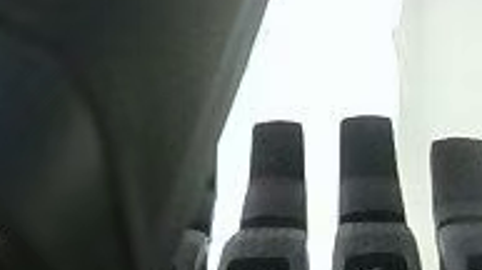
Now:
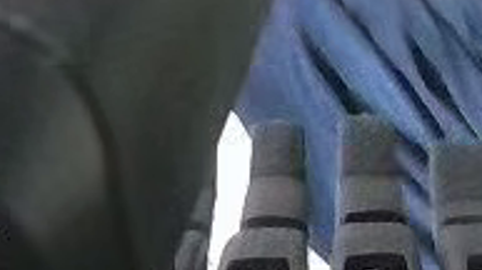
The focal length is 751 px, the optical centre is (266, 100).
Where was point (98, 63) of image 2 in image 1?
on the gripper
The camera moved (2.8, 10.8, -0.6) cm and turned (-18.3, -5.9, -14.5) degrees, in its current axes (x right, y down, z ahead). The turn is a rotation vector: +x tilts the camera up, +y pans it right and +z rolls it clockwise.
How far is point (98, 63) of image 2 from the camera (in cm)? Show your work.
Same point in image 1: it moves with the camera, so can't triangulate
Estimated depth ≈ 5.5 cm
